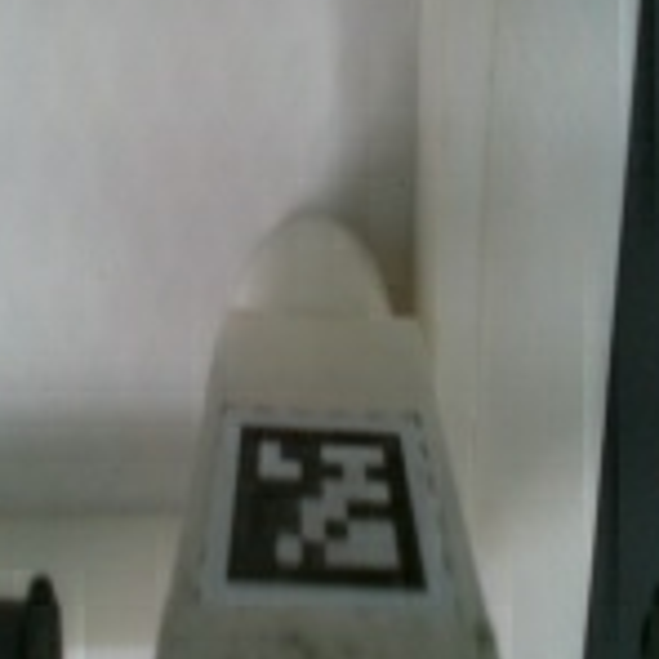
Any idea how far the surface at (402, 211) is from the surface at (380, 69)?
=> 0.6 in
I want the one farther from the camera, the surface at (554, 37) or the surface at (402, 211).
=> the surface at (402, 211)
Depth check: which is nearer the camera, the surface at (345, 581) or the surface at (607, 500)?
=> the surface at (345, 581)
How far away does the surface at (278, 140) sit from the point where this was shot?
=> 5.1 in
Checking: how far is the surface at (104, 2) from the surface at (278, 140)?
=> 1.3 in
Compute the depth of the surface at (380, 69) in camera coordinates.
=> 5.0 in
How far off is the surface at (104, 2) from whoever took this picture?
=> 4.8 in
